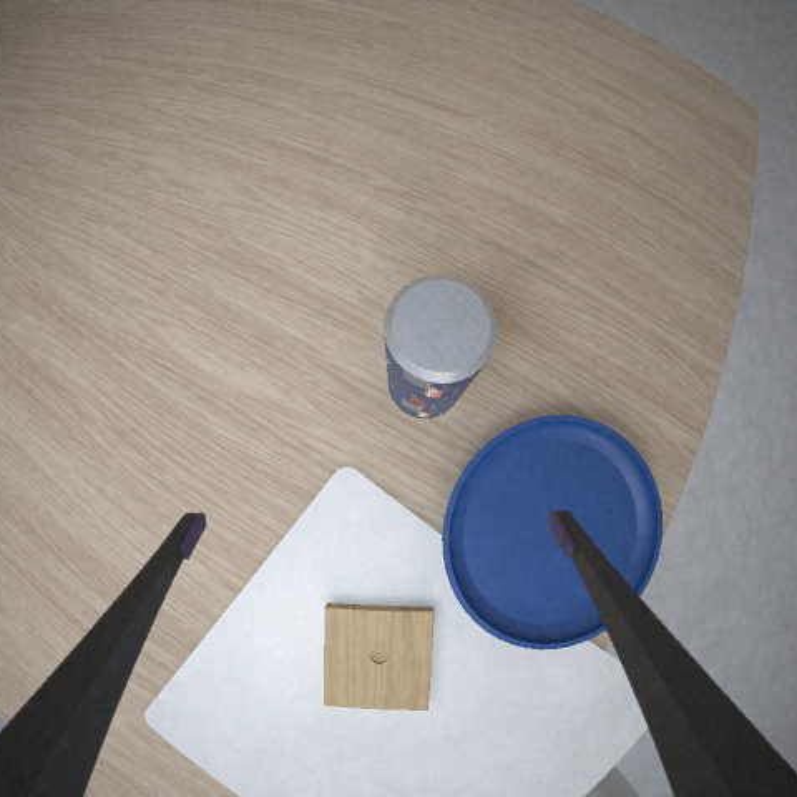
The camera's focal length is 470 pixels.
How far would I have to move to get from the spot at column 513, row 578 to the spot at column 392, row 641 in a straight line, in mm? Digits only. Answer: 97
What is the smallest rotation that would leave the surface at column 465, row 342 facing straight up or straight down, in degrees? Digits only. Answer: 0
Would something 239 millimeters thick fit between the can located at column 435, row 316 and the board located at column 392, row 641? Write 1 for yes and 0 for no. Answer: 0
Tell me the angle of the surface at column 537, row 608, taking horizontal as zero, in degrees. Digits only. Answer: 0
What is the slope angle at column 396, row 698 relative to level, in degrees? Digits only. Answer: 0
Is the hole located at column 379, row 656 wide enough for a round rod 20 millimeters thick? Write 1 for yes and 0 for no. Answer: 0
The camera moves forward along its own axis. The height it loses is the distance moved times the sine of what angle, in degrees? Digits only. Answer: 80
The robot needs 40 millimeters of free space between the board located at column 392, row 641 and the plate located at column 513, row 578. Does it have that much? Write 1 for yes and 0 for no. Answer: 0
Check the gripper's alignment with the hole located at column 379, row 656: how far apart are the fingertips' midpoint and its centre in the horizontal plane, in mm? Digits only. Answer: 116
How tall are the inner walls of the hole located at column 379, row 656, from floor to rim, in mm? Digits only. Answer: 3
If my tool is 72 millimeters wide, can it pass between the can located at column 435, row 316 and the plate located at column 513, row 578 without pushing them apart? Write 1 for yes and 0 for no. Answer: 0
